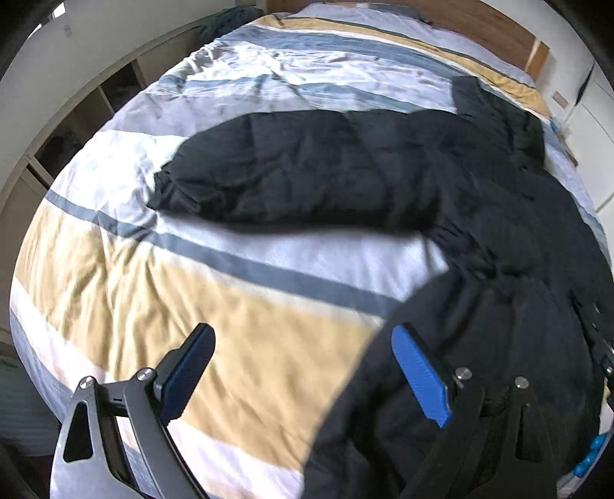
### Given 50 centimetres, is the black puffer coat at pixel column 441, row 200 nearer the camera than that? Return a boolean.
True

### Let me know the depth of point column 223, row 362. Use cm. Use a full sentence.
In this image, the depth of point column 223, row 362 is roughly 19.9 centimetres.

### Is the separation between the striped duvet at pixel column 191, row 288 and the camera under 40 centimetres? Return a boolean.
True

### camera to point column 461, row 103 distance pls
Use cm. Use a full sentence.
Point column 461, row 103 is at a depth of 35.6 centimetres.

